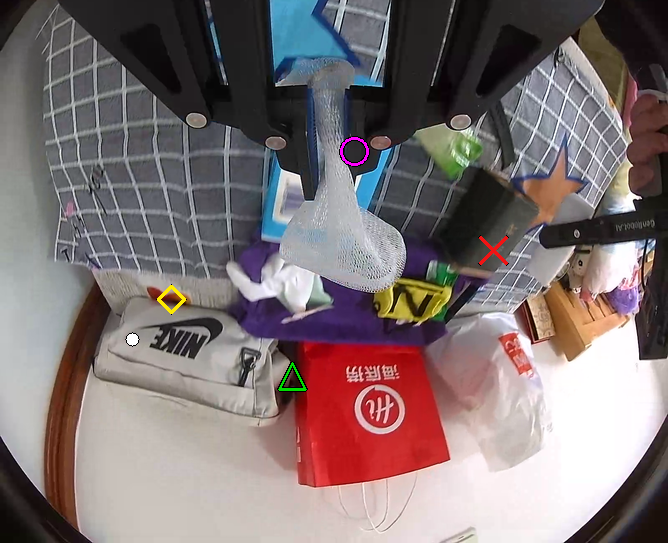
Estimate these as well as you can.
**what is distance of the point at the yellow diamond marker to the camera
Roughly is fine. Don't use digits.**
Thirty-seven centimetres.

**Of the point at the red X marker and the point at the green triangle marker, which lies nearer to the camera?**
The point at the red X marker.

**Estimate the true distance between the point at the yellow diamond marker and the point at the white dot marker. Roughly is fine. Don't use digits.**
Ten centimetres.

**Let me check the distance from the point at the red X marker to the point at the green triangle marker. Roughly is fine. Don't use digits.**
Thirty-eight centimetres.

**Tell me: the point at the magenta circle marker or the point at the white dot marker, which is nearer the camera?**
The point at the magenta circle marker.

